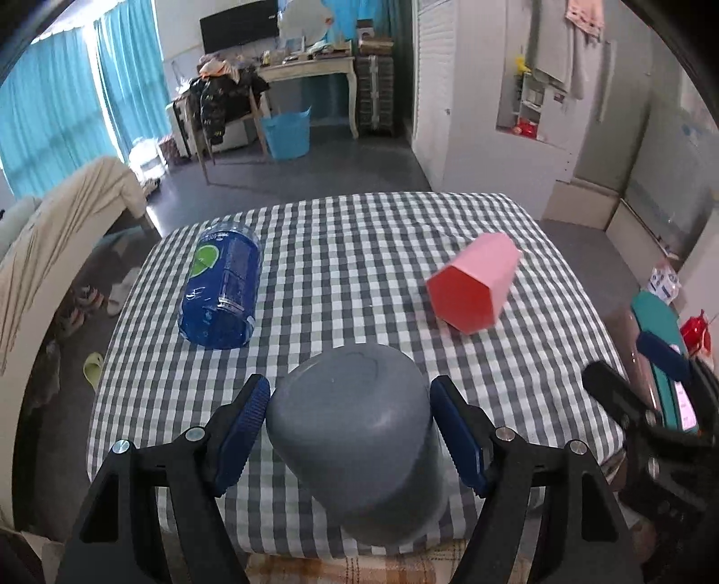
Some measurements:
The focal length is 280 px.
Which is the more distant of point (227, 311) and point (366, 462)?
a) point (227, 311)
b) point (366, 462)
a) point (227, 311)

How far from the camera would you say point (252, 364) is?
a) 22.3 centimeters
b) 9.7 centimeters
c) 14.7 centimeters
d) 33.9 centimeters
a) 22.3 centimeters

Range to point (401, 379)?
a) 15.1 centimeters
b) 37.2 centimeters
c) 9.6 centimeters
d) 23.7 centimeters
c) 9.6 centimeters

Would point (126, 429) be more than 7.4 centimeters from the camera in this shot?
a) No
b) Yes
b) Yes

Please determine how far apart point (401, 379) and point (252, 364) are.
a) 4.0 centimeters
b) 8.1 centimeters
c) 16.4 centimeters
c) 16.4 centimeters

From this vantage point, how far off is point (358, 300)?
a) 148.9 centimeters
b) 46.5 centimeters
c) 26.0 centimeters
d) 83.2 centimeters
c) 26.0 centimeters

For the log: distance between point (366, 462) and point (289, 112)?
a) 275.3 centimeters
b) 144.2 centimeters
a) 275.3 centimeters

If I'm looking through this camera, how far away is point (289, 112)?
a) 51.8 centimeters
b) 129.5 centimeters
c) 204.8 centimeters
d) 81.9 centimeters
c) 204.8 centimeters

